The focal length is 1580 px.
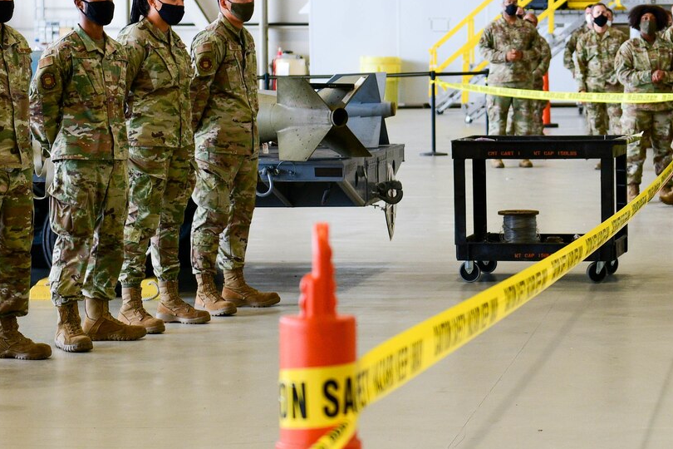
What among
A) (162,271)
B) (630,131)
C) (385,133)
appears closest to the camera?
(162,271)

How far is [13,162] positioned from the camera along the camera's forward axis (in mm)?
6904

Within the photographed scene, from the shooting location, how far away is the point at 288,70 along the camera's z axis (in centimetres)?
2868

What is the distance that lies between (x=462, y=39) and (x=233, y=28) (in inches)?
829

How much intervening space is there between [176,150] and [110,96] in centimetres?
70

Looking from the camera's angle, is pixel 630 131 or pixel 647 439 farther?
pixel 630 131

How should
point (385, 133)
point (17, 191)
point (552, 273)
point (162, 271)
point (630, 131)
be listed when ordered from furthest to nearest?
point (630, 131) → point (385, 133) → point (162, 271) → point (17, 191) → point (552, 273)

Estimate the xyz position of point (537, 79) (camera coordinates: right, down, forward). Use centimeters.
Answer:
(223, -161, 1741)

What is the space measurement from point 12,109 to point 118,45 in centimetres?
86

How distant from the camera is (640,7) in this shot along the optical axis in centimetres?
1487

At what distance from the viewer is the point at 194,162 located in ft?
27.3

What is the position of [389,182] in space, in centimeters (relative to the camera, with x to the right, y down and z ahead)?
(34, -27, 1009)

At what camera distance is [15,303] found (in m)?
7.23

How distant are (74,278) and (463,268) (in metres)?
2.90

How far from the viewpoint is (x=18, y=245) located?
7108 millimetres

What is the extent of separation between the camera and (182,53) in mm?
8070

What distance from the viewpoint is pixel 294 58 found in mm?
29988

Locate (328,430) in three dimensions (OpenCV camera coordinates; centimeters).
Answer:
(-1, 30, 235)

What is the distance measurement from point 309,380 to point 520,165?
1550 cm

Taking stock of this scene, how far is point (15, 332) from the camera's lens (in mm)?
7309

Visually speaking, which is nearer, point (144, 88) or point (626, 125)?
point (144, 88)

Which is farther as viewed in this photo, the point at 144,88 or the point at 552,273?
the point at 144,88

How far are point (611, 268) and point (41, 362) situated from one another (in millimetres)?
3638
